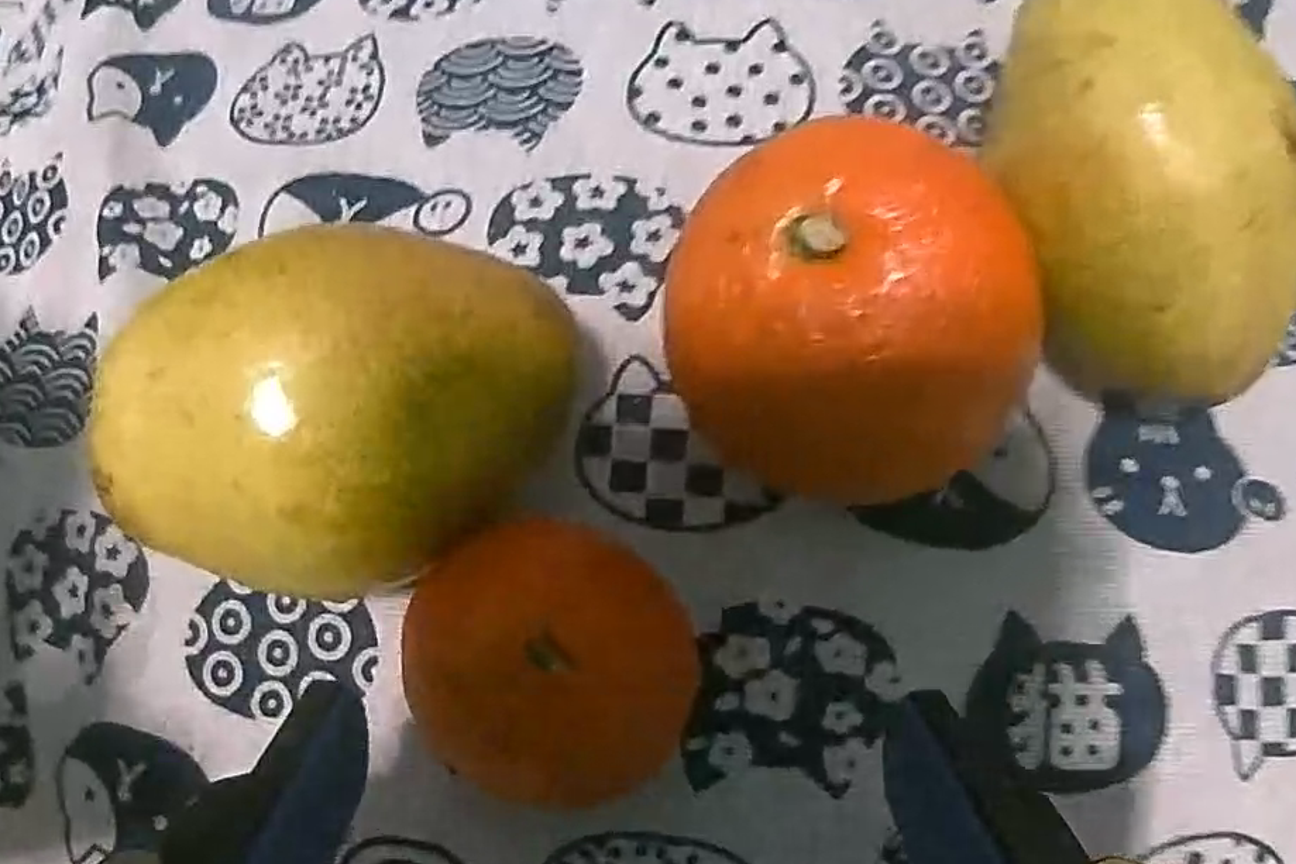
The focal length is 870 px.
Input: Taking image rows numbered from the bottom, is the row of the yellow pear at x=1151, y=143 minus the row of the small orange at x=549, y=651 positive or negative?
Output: positive
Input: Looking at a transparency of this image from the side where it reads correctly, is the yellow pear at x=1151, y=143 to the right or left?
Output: right
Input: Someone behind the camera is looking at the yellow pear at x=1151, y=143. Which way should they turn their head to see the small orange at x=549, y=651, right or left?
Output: left
